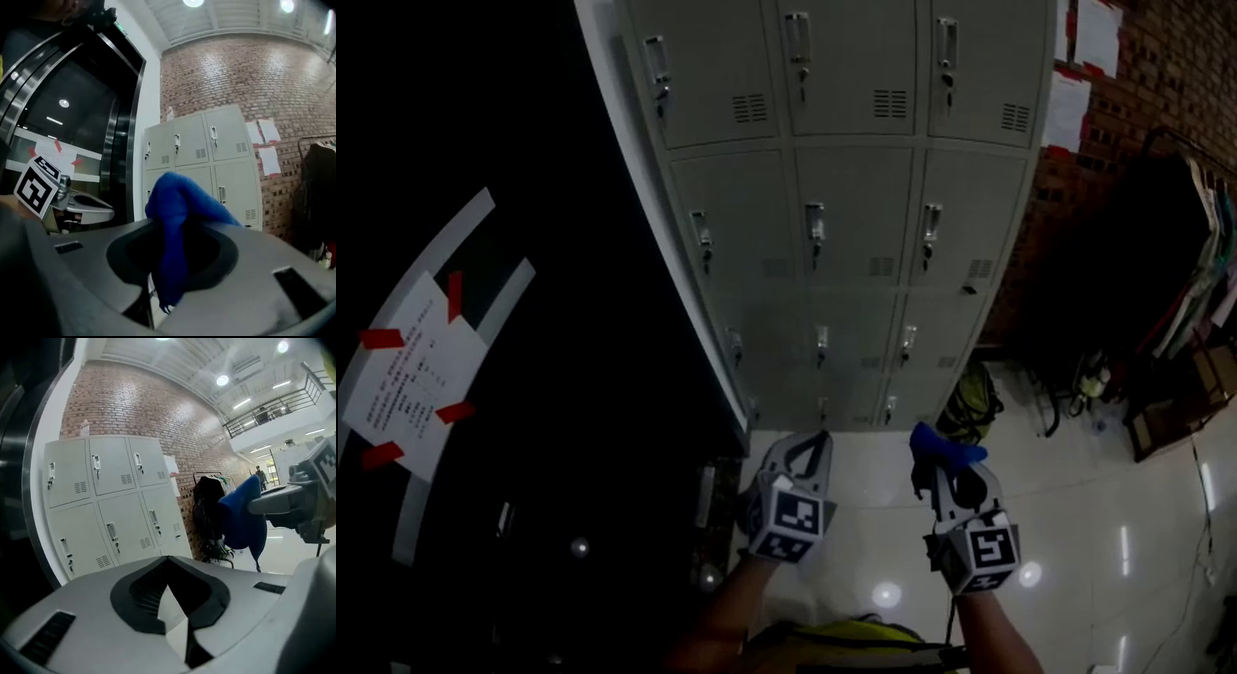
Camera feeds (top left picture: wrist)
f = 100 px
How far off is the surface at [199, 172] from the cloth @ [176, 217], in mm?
Close to 620 millimetres.

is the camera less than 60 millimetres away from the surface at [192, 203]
no

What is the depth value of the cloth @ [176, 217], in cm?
The depth is 8.8 centimetres.

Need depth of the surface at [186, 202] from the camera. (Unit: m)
The depth is 0.092 metres.

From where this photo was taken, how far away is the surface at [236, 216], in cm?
Close to 53.1 centimetres.

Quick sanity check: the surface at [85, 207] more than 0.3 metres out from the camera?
no

